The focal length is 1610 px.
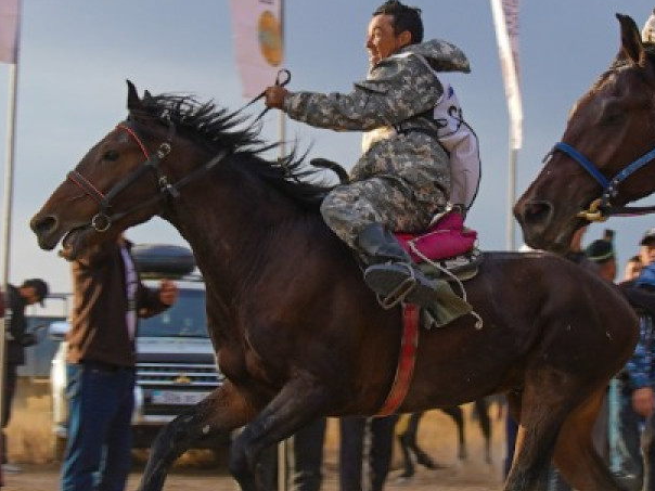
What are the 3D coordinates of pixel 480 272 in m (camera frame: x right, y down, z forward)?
(0.76, 0.13, 7.97)

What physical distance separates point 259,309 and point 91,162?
1083 millimetres

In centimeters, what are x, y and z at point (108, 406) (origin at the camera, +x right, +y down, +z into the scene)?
(-119, 89, 917)

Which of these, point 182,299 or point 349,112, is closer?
point 349,112

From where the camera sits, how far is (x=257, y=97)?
308 inches

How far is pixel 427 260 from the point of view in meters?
7.62

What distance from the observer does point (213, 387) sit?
57.6ft

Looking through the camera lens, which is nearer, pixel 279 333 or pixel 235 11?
pixel 279 333

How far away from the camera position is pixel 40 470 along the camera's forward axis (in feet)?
61.0

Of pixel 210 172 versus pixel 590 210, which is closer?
pixel 590 210

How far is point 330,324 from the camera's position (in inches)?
299

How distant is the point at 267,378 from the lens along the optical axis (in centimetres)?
771

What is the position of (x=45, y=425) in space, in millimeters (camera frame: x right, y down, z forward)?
(-3777, 2436, 22639)

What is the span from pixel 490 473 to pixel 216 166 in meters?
11.3

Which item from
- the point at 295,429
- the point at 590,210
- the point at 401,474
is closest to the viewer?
the point at 590,210

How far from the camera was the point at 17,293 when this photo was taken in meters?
13.9

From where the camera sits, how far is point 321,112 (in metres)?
7.56

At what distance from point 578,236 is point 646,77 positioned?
0.62 meters

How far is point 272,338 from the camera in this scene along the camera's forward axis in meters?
7.57

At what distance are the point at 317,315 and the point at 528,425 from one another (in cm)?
118

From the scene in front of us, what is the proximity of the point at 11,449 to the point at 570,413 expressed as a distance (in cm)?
1246

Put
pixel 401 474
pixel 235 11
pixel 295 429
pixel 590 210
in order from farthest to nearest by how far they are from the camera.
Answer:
pixel 401 474
pixel 235 11
pixel 295 429
pixel 590 210

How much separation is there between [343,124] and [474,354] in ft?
4.26
